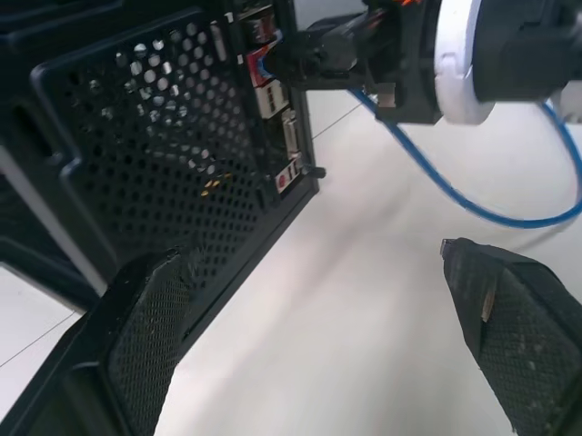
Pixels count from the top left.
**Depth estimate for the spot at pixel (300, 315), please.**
22.0 cm

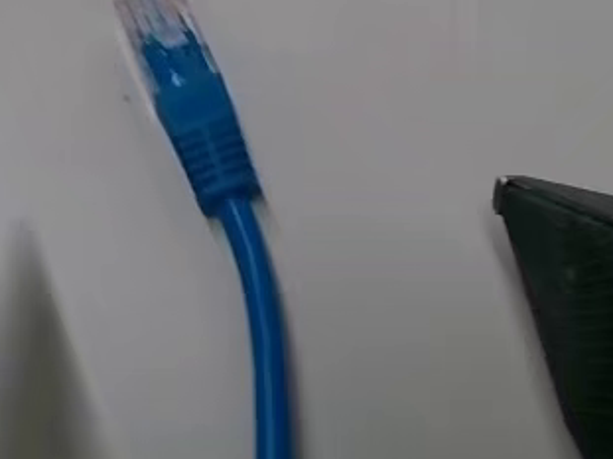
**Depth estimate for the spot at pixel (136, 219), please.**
11.5 cm

